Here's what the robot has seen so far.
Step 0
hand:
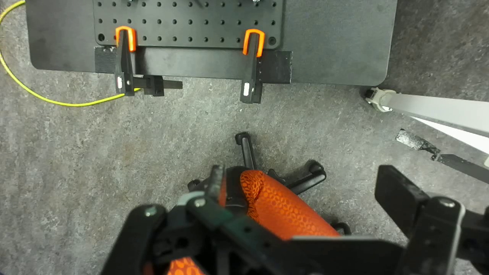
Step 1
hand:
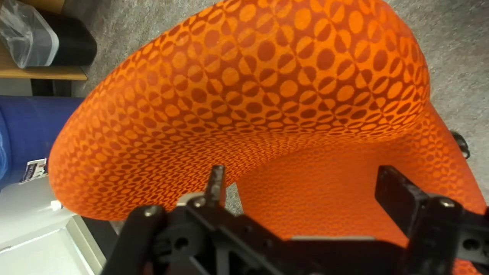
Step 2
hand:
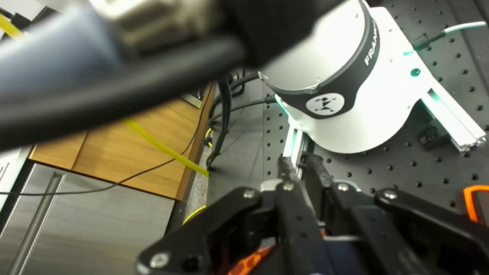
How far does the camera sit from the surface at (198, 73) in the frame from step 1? 19.9 centimeters
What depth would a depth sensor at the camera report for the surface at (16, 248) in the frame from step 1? 162.0 centimeters
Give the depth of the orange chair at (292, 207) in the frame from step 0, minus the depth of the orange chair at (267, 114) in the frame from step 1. 50.9 centimeters
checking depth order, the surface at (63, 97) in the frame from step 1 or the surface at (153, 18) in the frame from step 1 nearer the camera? the surface at (153, 18) in the frame from step 1
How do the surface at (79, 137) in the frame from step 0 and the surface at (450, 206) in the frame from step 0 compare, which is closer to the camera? the surface at (450, 206) in the frame from step 0
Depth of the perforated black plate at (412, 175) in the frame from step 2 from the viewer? 33.6 centimeters
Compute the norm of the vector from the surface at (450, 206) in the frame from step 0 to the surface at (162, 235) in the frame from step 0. 11.4 centimeters
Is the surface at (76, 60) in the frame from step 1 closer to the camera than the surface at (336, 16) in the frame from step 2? no
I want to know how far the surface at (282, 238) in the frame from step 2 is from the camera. 9.3 centimeters
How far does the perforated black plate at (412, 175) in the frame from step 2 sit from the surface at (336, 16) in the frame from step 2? 22.2 centimeters
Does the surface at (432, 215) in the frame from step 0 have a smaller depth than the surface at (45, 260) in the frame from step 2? yes
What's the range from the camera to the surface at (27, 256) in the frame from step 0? 158.8 centimeters
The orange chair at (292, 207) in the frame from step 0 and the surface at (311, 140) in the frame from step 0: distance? 51.1 centimeters
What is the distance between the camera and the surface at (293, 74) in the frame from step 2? 25.5 centimeters
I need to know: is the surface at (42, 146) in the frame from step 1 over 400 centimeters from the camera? no
